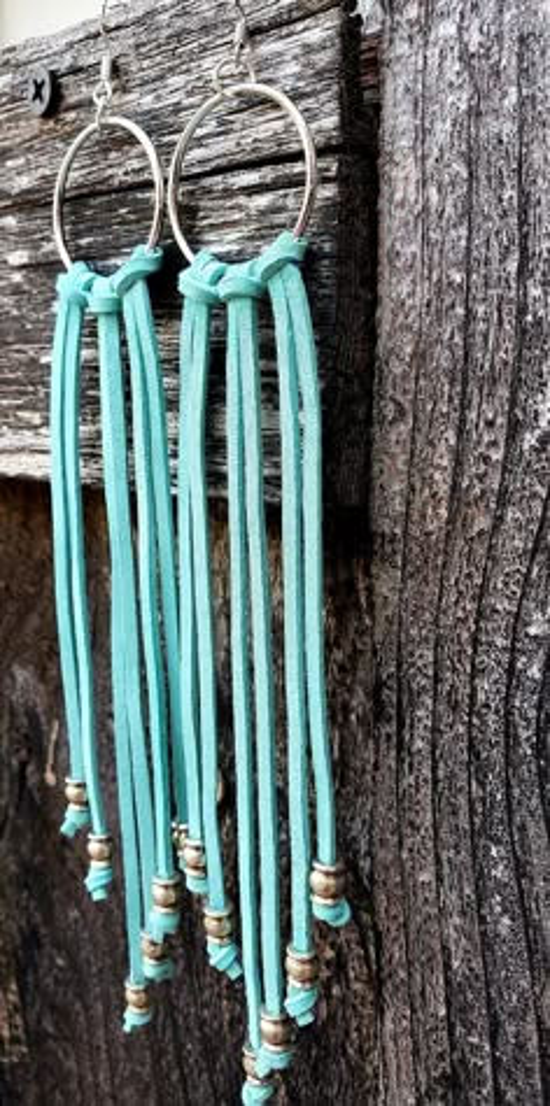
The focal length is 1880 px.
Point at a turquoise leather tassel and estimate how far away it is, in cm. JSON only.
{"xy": [262, 655], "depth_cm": 30.5}
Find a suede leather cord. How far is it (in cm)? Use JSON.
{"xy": [241, 629], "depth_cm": 31.0}
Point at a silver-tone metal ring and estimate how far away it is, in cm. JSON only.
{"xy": [199, 119], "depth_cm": 30.7}
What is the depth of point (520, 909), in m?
0.299
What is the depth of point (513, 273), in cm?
28.9
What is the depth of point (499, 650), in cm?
29.7
